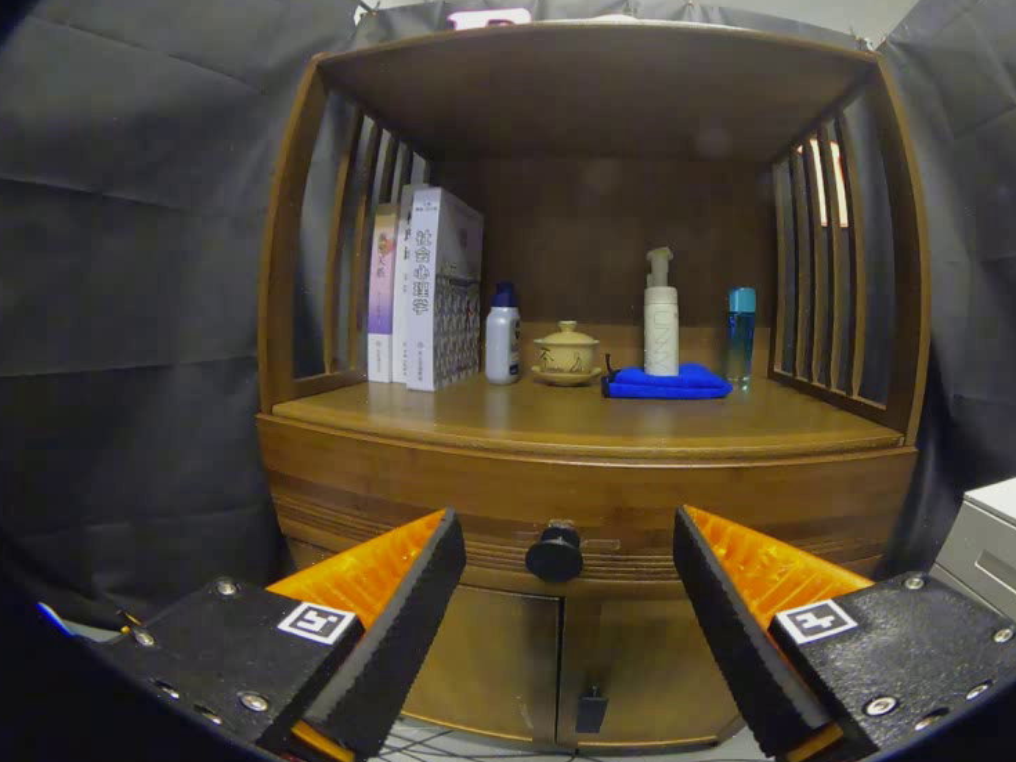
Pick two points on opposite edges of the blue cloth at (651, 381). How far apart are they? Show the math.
Actual size ~ 13.3 cm
Edges: (607, 381), (726, 381)
Size in pixels = 726 - 607 = 119 px
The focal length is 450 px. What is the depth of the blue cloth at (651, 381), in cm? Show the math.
Distance from the camera = focal length * actual size / size in pixels = 450 * 13.3 / 119 = 50.3 cm
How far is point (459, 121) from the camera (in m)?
0.518
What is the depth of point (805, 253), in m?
0.539
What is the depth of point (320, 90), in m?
0.351
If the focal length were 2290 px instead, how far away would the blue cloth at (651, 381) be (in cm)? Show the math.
Distance from the camera = focal length * actual size / size in pixels = 2290 * 13.3 / 119 = 255.9 cm
